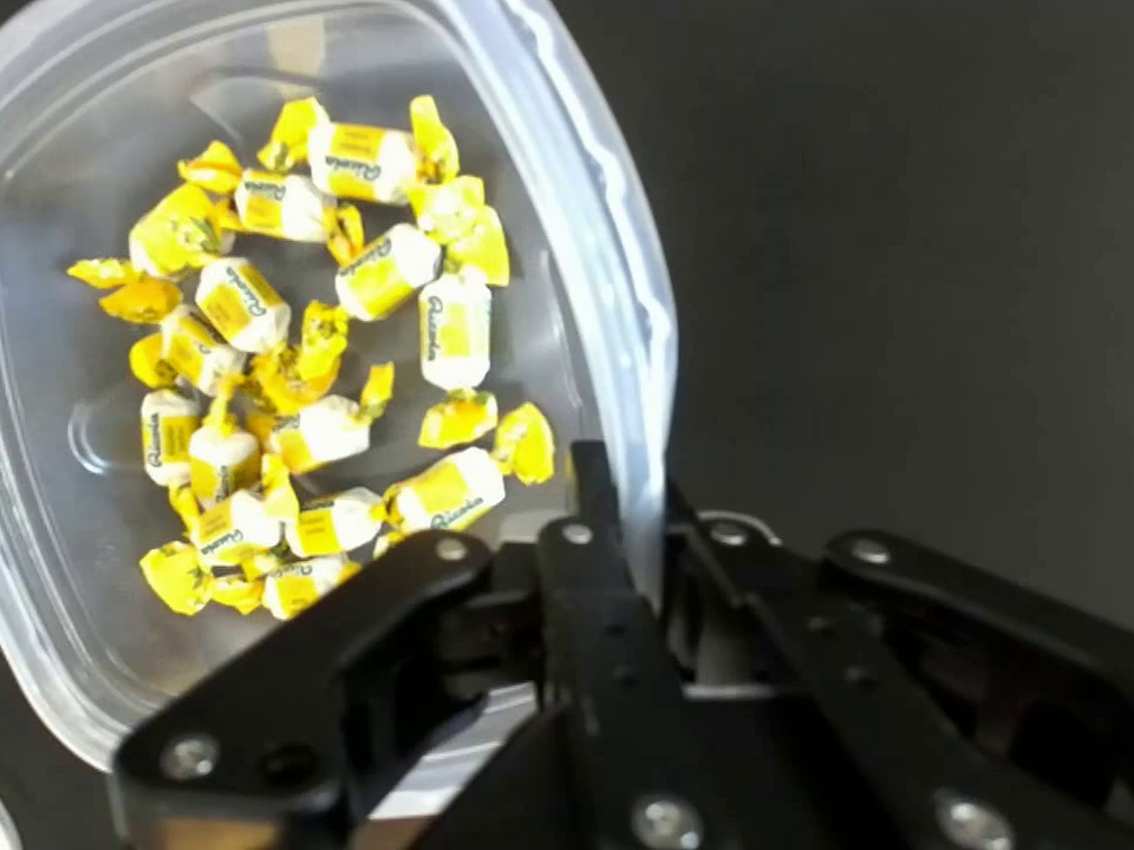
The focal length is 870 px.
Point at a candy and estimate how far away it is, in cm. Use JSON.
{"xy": [171, 414], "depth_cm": 24.7}
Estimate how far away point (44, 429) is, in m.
0.244
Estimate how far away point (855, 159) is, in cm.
21.4
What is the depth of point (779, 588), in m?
0.108
